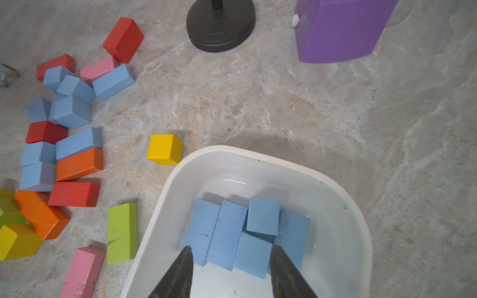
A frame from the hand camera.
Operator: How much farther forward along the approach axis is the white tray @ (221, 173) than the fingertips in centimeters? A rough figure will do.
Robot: approx. 11 centimetres
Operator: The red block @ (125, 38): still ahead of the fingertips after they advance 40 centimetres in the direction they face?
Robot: no
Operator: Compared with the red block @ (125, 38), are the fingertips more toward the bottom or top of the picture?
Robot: bottom
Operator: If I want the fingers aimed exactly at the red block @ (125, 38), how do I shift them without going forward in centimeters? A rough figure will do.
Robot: left: 18 centimetres, then up: 13 centimetres
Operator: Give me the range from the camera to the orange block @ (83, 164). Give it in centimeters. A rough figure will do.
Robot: approx. 24 centimetres
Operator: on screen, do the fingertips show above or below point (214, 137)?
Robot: below
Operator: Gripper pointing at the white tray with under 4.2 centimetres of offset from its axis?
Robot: yes
